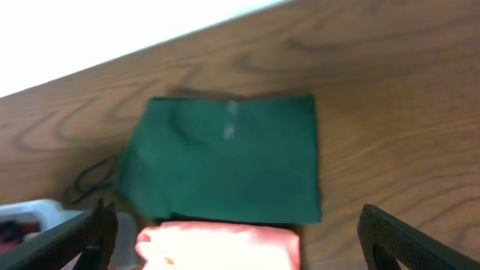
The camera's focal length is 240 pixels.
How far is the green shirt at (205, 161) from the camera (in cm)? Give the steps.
True span ≈ 25.9 cm
Edge pixels: (119, 163), (318, 159)
Span in pixels = sqrt((318 - 119)^2 + (163 - 159)^2) = 199 px
Depth = focal length * true span / span in pixels = 240 * 25.9 / 199 = 31.2 cm
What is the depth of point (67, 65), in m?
0.41
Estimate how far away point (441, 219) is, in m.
0.25
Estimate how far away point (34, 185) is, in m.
0.41
